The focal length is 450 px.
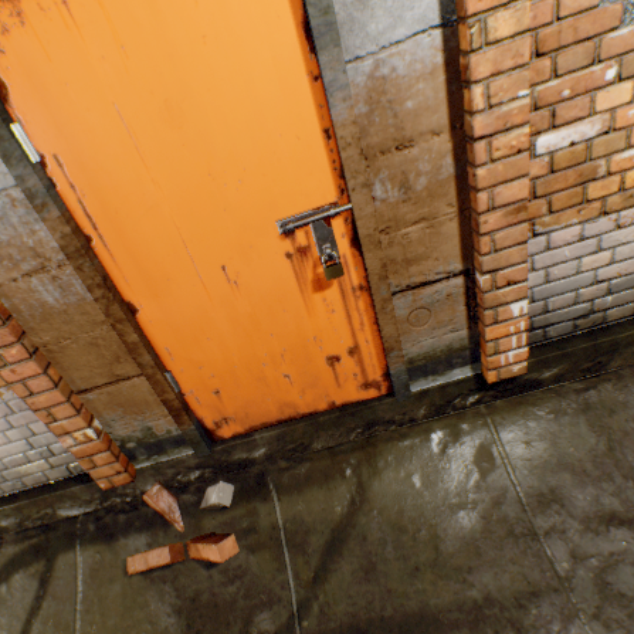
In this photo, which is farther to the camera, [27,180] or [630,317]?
[630,317]

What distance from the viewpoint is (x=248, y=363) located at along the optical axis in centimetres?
228

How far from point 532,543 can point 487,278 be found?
4.26 ft

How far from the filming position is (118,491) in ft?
8.57

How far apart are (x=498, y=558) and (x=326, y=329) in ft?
4.51

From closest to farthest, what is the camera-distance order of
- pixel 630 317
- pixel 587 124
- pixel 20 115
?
1. pixel 20 115
2. pixel 587 124
3. pixel 630 317

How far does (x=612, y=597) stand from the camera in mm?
2001

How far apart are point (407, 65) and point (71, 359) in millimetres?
1890

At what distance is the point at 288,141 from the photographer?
5.75ft

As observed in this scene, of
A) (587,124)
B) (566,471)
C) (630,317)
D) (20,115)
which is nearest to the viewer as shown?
(20,115)

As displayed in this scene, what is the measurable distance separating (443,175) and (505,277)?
0.55 meters

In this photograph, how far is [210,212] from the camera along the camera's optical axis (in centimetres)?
185

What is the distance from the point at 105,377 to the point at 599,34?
8.15 feet

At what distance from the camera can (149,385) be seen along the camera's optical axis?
7.34ft

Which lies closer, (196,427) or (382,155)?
(382,155)

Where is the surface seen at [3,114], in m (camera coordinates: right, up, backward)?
(-1.09, 0.70, -1.54)

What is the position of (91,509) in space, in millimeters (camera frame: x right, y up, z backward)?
(-1422, -1213, -2672)

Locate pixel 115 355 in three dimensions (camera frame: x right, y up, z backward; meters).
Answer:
(-0.98, -0.19, -2.12)

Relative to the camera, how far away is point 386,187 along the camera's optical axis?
188 cm

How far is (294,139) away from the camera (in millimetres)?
1755

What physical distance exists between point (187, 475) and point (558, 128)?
252 centimetres

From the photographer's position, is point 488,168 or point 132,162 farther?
point 488,168

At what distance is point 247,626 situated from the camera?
219cm
